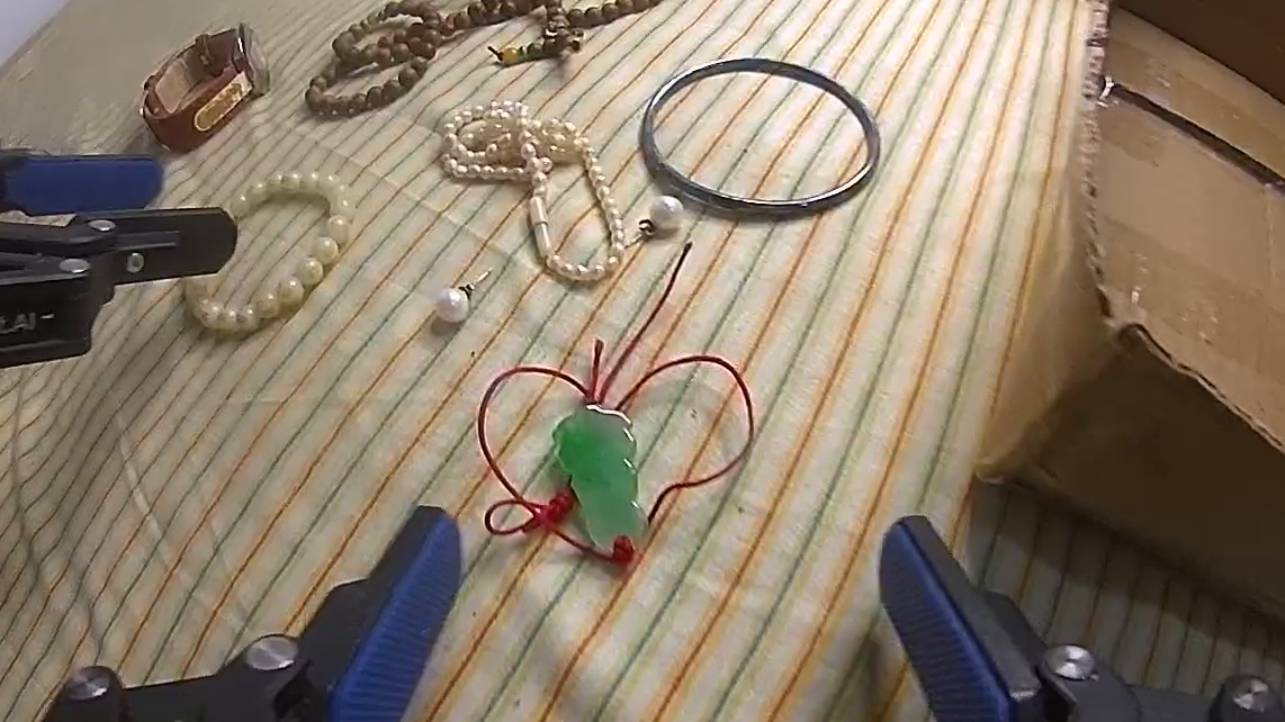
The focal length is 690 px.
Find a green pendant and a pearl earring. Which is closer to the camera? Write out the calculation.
Green pendant: at (598, 456), depth: about 14.0 cm
Pearl earring: at (454, 304), depth: about 16.3 cm
Compare the depths: 14.0 < 16.3
Closer to the camera: green pendant
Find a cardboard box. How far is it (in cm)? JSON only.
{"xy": [1166, 359], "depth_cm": 7.5}
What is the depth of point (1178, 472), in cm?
8.6
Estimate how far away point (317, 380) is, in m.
0.157
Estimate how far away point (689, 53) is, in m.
0.220
